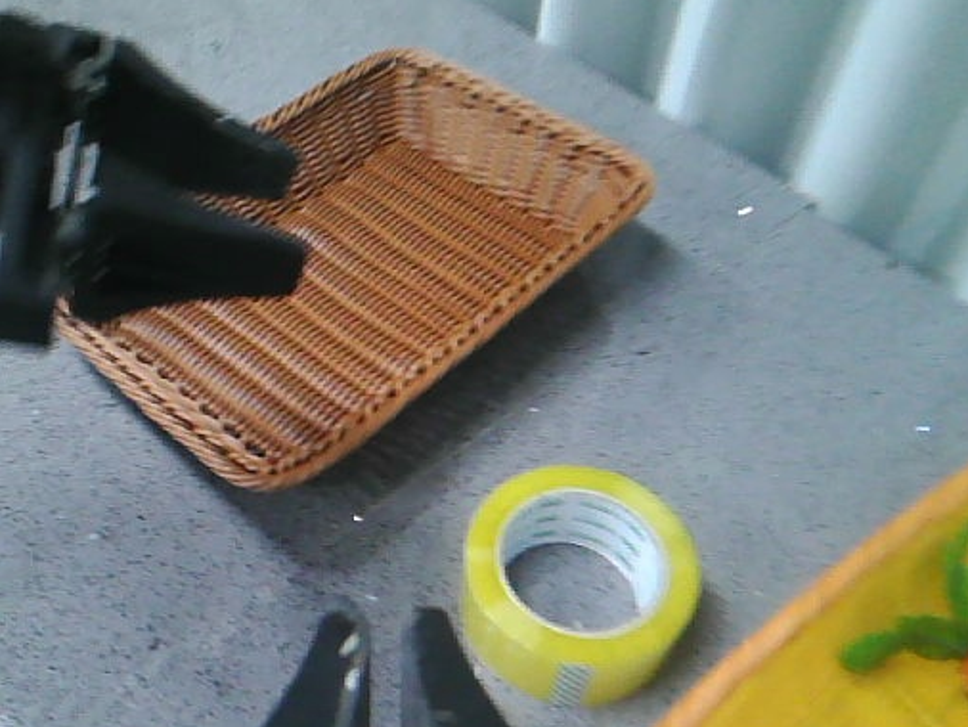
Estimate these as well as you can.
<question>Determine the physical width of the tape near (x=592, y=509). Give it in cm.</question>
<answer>10.9 cm</answer>
